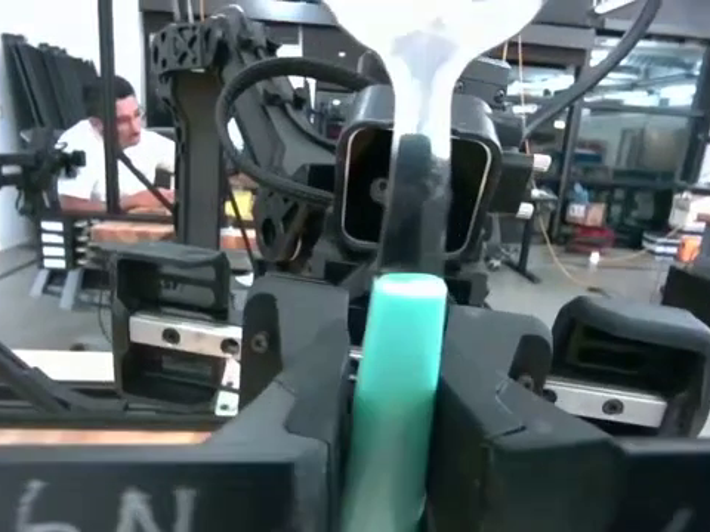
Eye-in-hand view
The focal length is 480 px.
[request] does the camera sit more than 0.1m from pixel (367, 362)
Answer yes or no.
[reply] No
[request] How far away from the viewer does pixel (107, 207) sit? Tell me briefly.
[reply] Measured from the camera, pixel (107, 207) is 1.58m away.
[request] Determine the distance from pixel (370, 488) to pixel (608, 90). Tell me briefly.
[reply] The distance of pixel (370, 488) from pixel (608, 90) is about 5.79m.
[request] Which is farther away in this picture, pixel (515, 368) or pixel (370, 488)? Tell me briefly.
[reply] Of pixel (515, 368) and pixel (370, 488), the one farther from the camera is pixel (515, 368).
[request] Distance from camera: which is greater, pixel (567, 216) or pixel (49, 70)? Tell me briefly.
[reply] Between pixel (567, 216) and pixel (49, 70), the greater distance from the camera belongs to pixel (567, 216).
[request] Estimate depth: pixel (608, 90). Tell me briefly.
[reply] In this image, the depth of pixel (608, 90) is roughly 4.93m.
